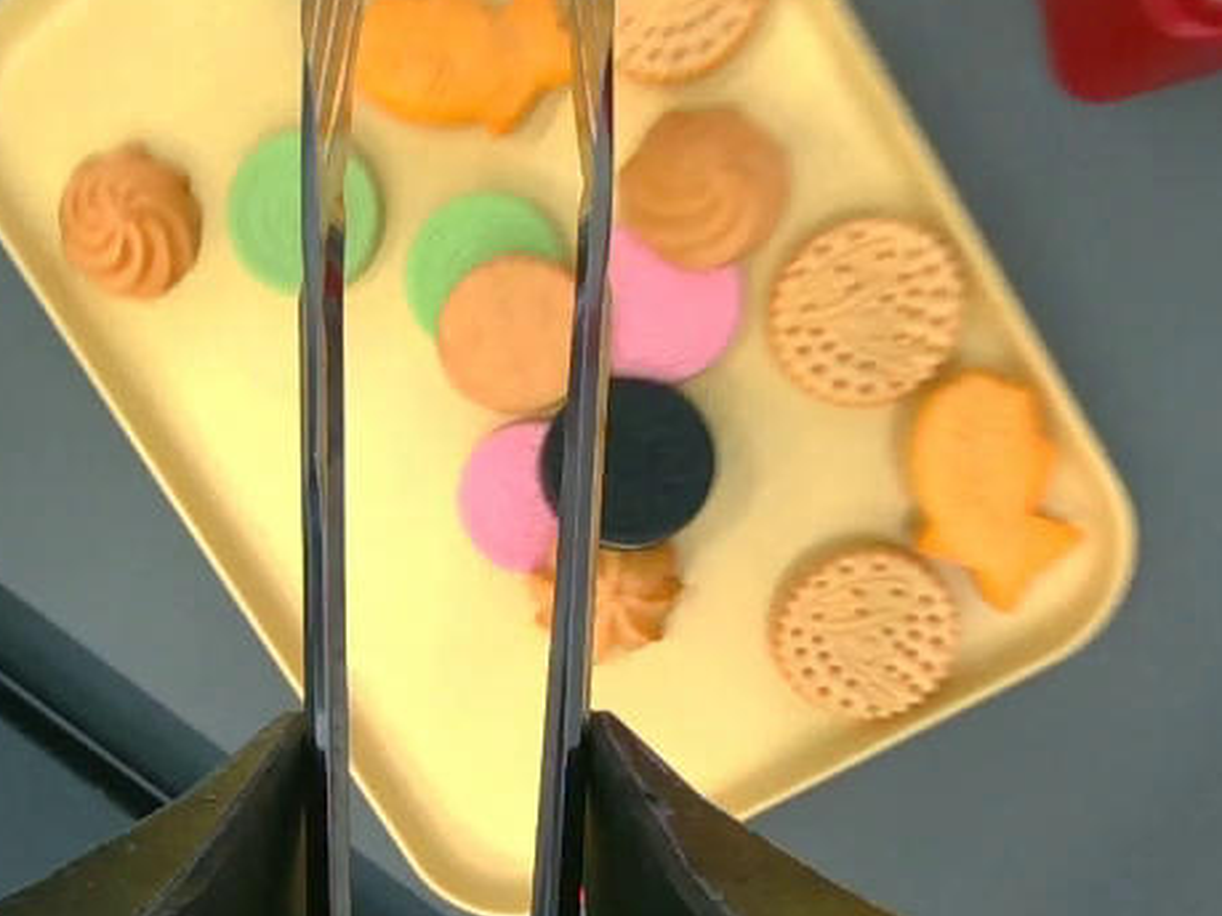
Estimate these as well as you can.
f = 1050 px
<question>Is it true that the orange swirl cookie at pixel x=126, y=209 is anywhere but the right half of the image?</question>
<answer>yes</answer>
<question>Suppose someone exchanges the positions of the orange swirl cookie at pixel x=126, y=209 and the black cookie at pixel x=658, y=480; where would the orange swirl cookie at pixel x=126, y=209 sit relative to the black cookie at pixel x=658, y=480 in the photo, left or right?</question>
<answer>right</answer>
<question>If the photo were read like a map with north at the top, which of the black cookie at pixel x=658, y=480 or the orange swirl cookie at pixel x=126, y=209 would be further south?</question>
<answer>the black cookie</answer>
<question>Taking the top-left corner as the origin, which would have the minimum y pixel coordinate, the orange swirl cookie at pixel x=126, y=209 or the black cookie at pixel x=658, y=480?</question>
<answer>the orange swirl cookie</answer>
